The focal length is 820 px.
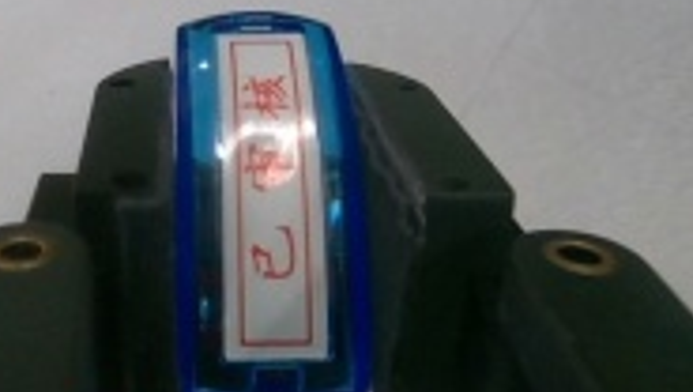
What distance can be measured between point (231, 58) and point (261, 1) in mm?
171

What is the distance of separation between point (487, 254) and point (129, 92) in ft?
0.162

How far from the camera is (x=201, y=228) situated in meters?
0.095

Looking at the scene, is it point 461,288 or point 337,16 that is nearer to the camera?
point 461,288

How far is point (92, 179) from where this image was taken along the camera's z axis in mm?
85

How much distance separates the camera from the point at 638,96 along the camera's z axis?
0.274 meters

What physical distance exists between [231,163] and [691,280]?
18.1 centimetres

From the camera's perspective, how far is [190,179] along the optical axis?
0.097 metres

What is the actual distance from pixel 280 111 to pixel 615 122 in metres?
0.188

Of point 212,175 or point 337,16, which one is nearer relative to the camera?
point 212,175

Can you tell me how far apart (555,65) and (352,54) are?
6.5cm

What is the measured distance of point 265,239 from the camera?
9.7cm

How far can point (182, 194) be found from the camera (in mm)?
96

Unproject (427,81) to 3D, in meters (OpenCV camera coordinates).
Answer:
(0.024, -0.035, 0.263)

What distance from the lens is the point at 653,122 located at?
269mm

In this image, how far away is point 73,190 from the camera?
0.083m

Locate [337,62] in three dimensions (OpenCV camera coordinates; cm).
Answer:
(-0.2, -1.7, 10.8)

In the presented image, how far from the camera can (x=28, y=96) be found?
23.4 cm

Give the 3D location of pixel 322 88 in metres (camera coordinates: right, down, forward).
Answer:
(-0.004, -0.013, 0.104)

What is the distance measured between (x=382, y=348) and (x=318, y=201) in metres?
0.019
